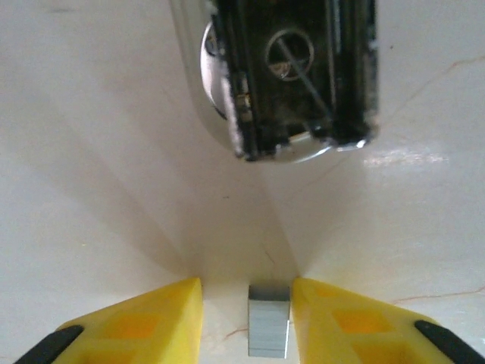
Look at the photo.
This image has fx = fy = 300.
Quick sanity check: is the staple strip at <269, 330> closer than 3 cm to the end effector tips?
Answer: yes
